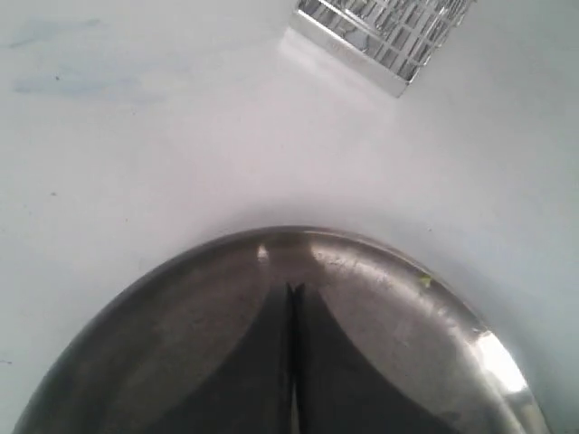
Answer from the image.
1. Depth check: is the spot at (x=276, y=20) in front of the spot at (x=249, y=100) from the camera's point of view? Answer in JSON.
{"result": false}
2. Depth check: is the spot at (x=77, y=400) in front of the spot at (x=430, y=382) from the camera's point of view? Answer in JSON.
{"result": true}
3. Depth check: is the spot at (x=356, y=339) in front of the spot at (x=434, y=150) from the camera's point of view? Answer in JSON.
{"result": true}
4. Give an estimate of the distance between the spot at (x=434, y=150) and the spot at (x=249, y=100). (Unit: millimeters) Answer in JSON.
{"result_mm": 138}
5. So how far away from us is the spot at (x=46, y=178) in this picture, in millimeters? Answer in JSON.
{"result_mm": 246}
6. Distance between the spot at (x=356, y=339) and the spot at (x=46, y=178) please
(Unit: millimeters) Answer in JSON.
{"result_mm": 189}
